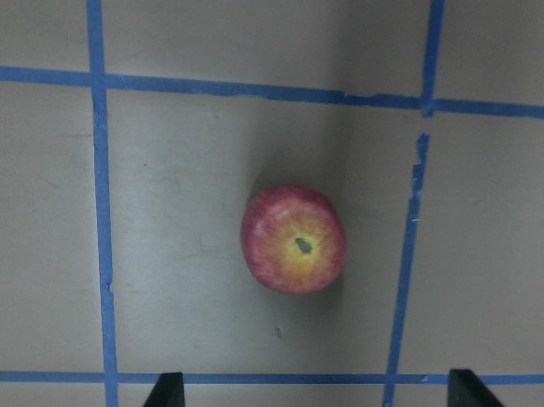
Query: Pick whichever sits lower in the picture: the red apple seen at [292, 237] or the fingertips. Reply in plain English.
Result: In the picture, the fingertips appear lower than the red apple seen at [292, 237].
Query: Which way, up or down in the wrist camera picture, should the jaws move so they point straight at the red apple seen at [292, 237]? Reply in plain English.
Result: In this camera frame, the fingers aim at the red apple seen at [292, 237] once they move up.
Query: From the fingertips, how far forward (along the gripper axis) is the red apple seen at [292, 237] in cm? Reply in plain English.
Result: The red apple seen at [292, 237] lies ahead of the gripper tips, along the gripper axis, by 12.3 cm.
